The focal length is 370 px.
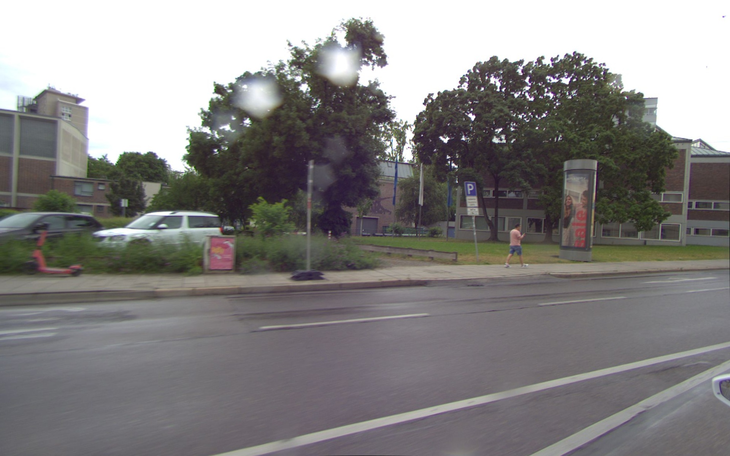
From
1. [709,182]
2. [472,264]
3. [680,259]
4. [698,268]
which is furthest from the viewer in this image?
[709,182]

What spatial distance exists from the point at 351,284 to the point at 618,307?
5.98 meters

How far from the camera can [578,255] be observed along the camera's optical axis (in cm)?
1826

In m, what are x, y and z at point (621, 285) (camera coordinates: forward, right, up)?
(10.87, 7.35, -1.54)

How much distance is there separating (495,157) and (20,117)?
67118 millimetres

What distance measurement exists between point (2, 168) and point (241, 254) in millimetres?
66665

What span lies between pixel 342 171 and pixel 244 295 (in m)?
12.3

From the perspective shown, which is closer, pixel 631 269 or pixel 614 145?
pixel 631 269

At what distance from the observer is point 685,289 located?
33.5ft

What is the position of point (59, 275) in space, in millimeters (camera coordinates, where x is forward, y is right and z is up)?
(8791, -7242, -1001)

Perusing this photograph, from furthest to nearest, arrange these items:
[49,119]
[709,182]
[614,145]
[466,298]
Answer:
[49,119] > [709,182] > [614,145] > [466,298]

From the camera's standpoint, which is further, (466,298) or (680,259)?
(680,259)

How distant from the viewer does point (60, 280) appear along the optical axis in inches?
319

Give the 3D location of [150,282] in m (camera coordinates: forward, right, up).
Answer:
(8.50, -4.93, -1.13)

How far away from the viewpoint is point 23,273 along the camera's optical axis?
8813mm

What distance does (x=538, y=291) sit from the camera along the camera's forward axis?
378 inches

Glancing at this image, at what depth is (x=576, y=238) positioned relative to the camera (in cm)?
1830

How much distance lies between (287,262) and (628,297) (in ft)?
29.6

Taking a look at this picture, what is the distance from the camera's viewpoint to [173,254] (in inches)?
401

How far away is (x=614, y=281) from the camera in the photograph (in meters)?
11.7

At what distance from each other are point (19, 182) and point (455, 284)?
70.8 metres

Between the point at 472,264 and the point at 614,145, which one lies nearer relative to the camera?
the point at 472,264

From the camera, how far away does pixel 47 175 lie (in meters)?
53.6
